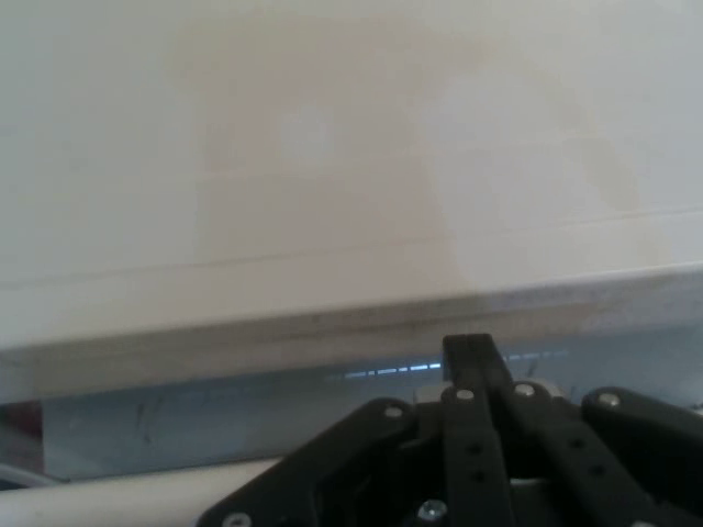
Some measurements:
the surface at (481, 306) camera depth - 21.2 centimeters
the surface at (540, 181) distance from lens - 22.0 centimeters
the surface at (617, 203) compared to the surface at (666, 436), nearer - the surface at (666, 436)
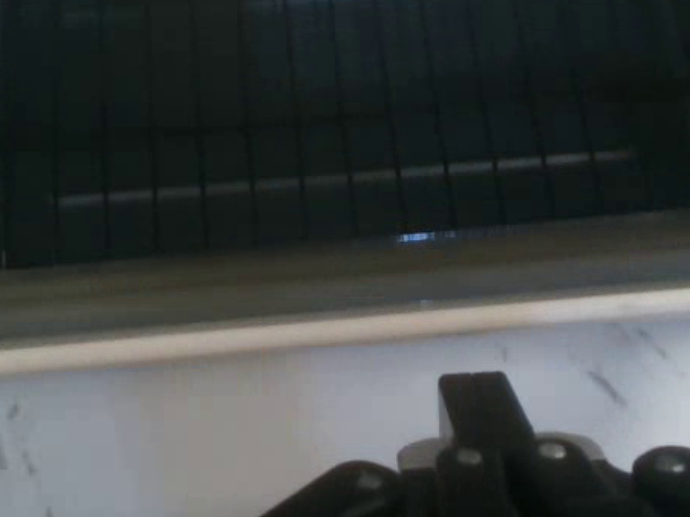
the surface at (323, 222) camera depth - 47.1 centimeters
the surface at (481, 153) distance from lens - 48.5 centimeters
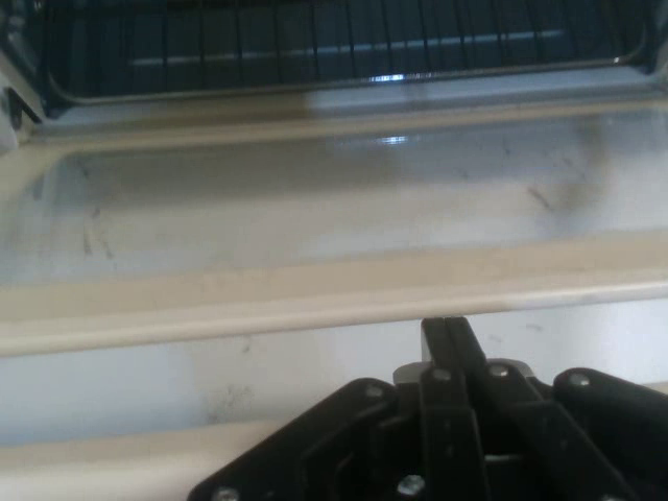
the surface at (410, 235) camera depth - 40.7 centimeters
the surface at (222, 34) distance from lens - 43.6 centimeters
